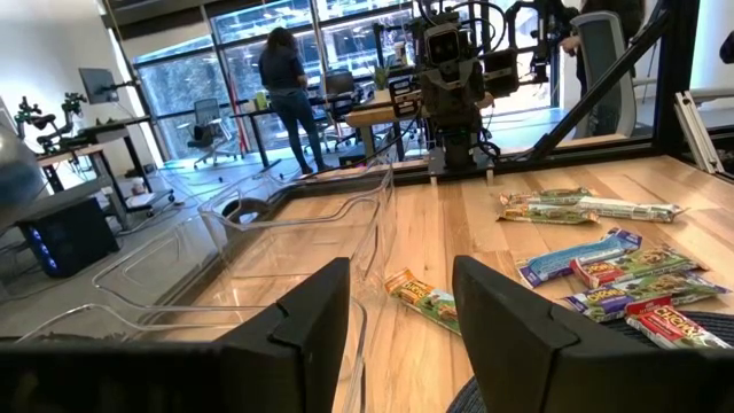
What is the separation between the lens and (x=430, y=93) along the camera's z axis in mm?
538

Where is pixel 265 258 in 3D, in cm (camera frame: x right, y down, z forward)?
(-15.5, 7.2, 55.1)

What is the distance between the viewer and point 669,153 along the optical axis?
0.68 meters

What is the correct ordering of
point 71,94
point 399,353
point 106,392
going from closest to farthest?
1. point 106,392
2. point 399,353
3. point 71,94

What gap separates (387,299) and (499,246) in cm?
16.7

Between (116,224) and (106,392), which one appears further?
(116,224)

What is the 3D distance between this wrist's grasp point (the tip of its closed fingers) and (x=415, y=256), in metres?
0.38

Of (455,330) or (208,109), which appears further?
(208,109)

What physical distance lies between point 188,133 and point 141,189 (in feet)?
3.36

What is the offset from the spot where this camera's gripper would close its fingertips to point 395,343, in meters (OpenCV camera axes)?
(0.013, 0.102, 0.228)

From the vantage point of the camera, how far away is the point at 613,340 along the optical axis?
60 millimetres

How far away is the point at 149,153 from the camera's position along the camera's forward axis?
494.1 centimetres

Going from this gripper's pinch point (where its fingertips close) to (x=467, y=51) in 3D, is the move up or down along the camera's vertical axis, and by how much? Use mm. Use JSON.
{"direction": "up", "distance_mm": 251}

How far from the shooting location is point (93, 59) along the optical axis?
14.208ft

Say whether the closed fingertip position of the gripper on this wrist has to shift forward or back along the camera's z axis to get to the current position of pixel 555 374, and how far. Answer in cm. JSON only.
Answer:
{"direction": "back", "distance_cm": 5.3}

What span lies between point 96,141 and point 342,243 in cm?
426.8

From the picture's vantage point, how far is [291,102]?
12.126 feet

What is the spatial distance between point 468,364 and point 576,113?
57.7 cm

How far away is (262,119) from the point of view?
4.70 m

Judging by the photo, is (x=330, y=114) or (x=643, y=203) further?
(x=330, y=114)

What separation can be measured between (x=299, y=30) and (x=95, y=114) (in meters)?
2.52

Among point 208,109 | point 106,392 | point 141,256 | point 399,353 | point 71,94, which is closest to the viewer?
point 106,392

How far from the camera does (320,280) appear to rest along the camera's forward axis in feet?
0.29

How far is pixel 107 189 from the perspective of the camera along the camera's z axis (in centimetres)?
377.8

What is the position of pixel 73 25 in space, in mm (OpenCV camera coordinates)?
(-3335, -2083, 4145)

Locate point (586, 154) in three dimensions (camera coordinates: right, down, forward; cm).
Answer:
(42.2, -10.9, 71.7)

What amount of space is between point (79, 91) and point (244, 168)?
1940mm
